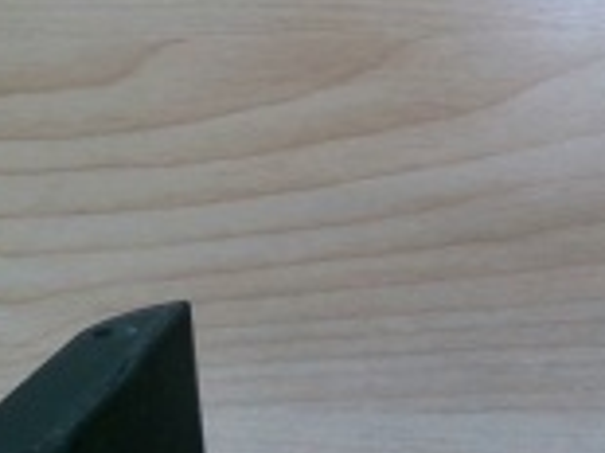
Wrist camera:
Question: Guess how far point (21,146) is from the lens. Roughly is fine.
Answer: Depth: 18 cm.

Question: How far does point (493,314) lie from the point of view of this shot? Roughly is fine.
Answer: Depth: 14 cm.

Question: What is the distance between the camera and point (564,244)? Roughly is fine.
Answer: About 14 cm.

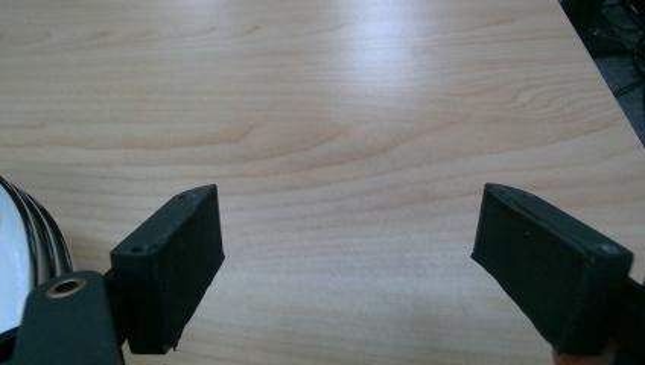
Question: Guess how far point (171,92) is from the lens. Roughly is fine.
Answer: Depth: 21 cm.

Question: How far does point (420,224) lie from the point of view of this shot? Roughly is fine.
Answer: Depth: 15 cm.

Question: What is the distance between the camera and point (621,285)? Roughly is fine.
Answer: About 6 cm.

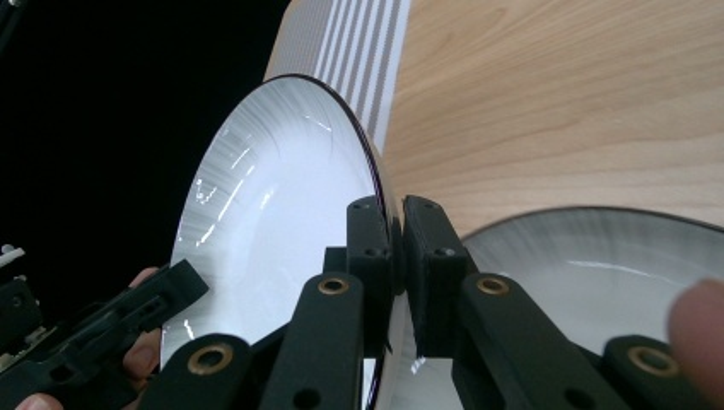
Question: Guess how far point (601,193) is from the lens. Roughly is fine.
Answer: Depth: 16 cm.

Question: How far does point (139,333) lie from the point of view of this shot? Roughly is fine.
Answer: Depth: 20 cm.

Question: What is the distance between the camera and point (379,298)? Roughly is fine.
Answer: About 8 cm.

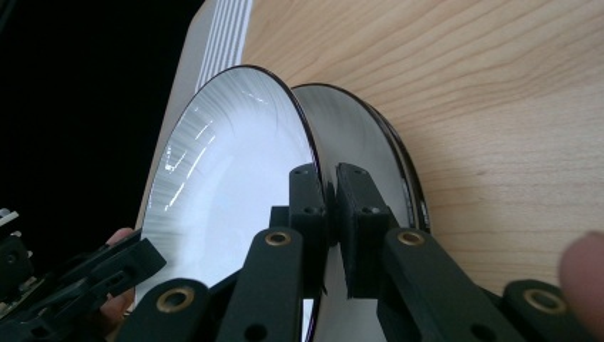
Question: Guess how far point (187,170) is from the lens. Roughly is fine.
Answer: Depth: 22 cm.

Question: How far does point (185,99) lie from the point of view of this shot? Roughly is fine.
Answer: Depth: 52 cm.

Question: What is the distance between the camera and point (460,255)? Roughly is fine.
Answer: About 12 cm.

